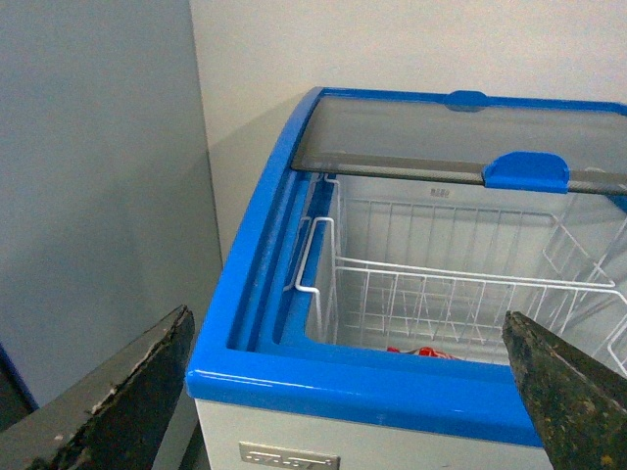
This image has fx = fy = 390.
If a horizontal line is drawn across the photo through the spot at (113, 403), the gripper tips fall above it.
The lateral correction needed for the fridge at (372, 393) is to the right.
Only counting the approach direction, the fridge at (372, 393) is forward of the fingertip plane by 7.0 centimeters.
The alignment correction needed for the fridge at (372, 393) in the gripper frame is 2.5 centimeters to the right and 11.6 centimeters down.
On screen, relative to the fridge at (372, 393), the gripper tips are higher.
